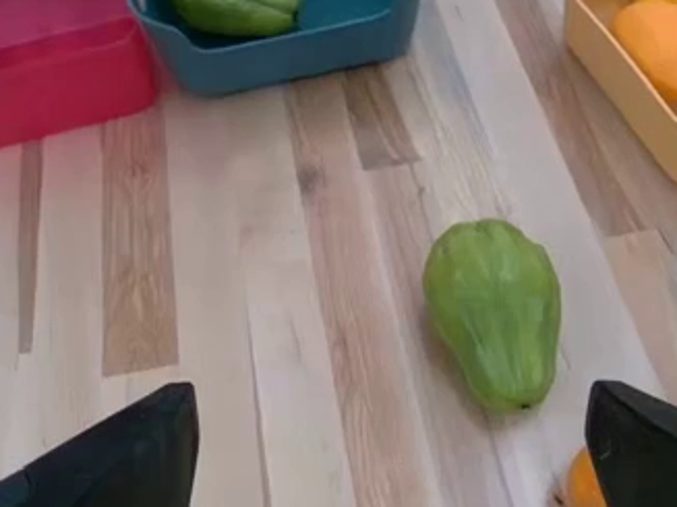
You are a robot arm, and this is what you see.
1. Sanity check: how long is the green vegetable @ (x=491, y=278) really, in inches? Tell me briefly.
The estimated length of the green vegetable @ (x=491, y=278) is 3.9 in.
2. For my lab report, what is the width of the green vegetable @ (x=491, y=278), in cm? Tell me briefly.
A grasp on the green vegetable @ (x=491, y=278) requires a jaw opening of about 6.6 cm.
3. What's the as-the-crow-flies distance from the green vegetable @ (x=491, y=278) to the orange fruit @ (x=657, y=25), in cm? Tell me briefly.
The orange fruit @ (x=657, y=25) lies at a distance from the green vegetable @ (x=491, y=278) of about 21.7 cm.
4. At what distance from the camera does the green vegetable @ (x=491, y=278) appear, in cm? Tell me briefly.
Along the camera's viewing axis, the green vegetable @ (x=491, y=278) is 34.6 cm out.
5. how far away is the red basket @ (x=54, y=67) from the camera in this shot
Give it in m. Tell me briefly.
The distance between the lens and the red basket @ (x=54, y=67) is 0.438 m.
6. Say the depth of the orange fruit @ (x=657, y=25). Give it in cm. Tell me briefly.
In camera coordinates, the orange fruit @ (x=657, y=25) has a depth of 42.1 cm.
